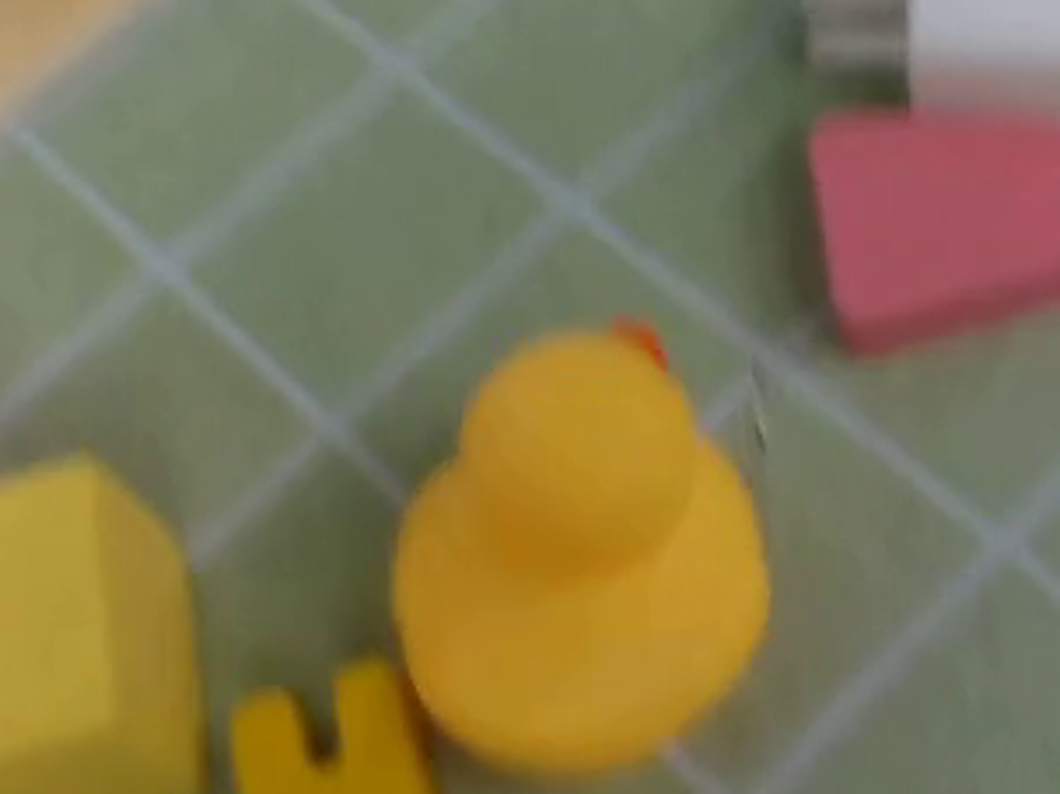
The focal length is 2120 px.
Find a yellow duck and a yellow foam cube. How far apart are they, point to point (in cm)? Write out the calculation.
Yellow duck: pixel (578, 561), depth ≈ 25.5 cm
Yellow foam cube: pixel (12, 683), depth ≈ 25.6 cm
Offset across the image ≈ 6.9 cm
Depth offset = 25.6 - 25.5 = 0.1 cm
Straight-line distance = √(offset across the image² + depth offset²) = √(6.9² + 0.1²) = 6.9 cm
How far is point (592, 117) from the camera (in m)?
0.333
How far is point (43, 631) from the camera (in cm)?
25.9
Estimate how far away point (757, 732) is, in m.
0.273
